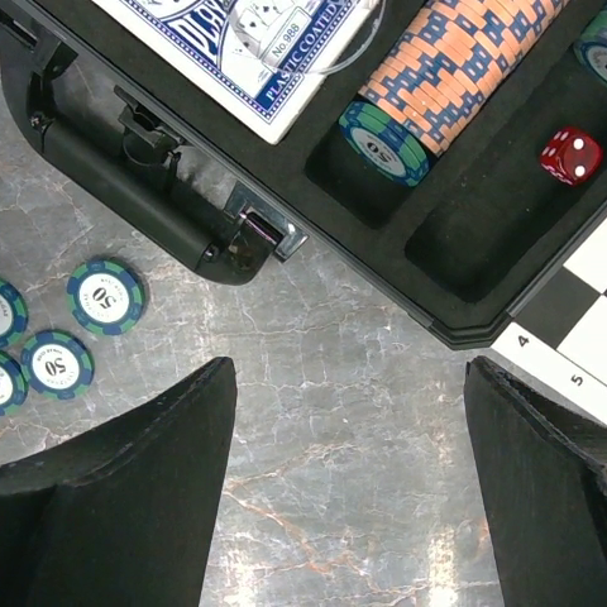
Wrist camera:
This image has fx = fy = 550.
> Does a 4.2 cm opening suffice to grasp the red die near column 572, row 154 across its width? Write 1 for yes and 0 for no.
1
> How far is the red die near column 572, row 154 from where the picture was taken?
21.8 cm
